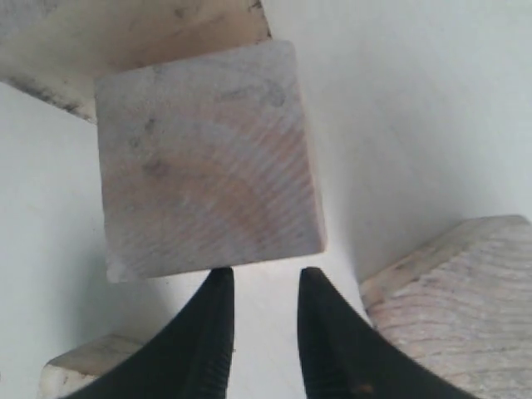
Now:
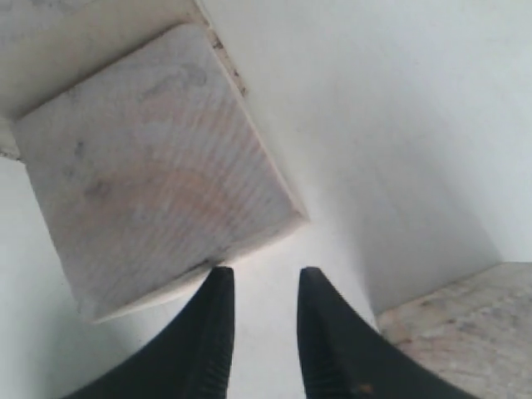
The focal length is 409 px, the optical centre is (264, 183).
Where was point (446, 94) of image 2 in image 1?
[458, 69]
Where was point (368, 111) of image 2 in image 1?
[384, 83]
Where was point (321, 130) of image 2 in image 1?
[339, 99]
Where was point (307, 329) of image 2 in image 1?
on the gripper
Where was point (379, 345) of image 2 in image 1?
on the gripper
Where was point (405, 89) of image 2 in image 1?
[419, 63]
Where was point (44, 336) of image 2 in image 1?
[78, 279]
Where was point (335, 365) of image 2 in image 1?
on the gripper
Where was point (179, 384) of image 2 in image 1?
on the gripper
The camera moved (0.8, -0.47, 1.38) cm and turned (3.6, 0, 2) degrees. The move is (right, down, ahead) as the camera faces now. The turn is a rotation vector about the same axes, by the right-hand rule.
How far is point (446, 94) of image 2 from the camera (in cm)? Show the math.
In image 1: (458, 69)
Lens distortion: small
Corrected for the turn = (458, 69) rotated by (-3.6, 0, -2) degrees = (451, 90)
Disparity in x = 451 - 446 = 5 px, too small to triangulate
Depth ≈ 15.1 cm
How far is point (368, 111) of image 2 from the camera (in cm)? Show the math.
In image 1: (384, 83)
Lens distortion: small
Corrected for the turn = (384, 83) rotated by (-3.6, 0, -2) degrees = (379, 106)
Disparity in x = 379 - 368 = 11 px
Pixels from centre = 379 - 264 = 115 px
Depth = (focal length × move right - pixels from centre × move ahead) / disparity = (409 × 0.8 - 115 × 1.38) / 11 = (327.2 - 158.7) / 11 = 168.5 / 11 = 15.3 cm
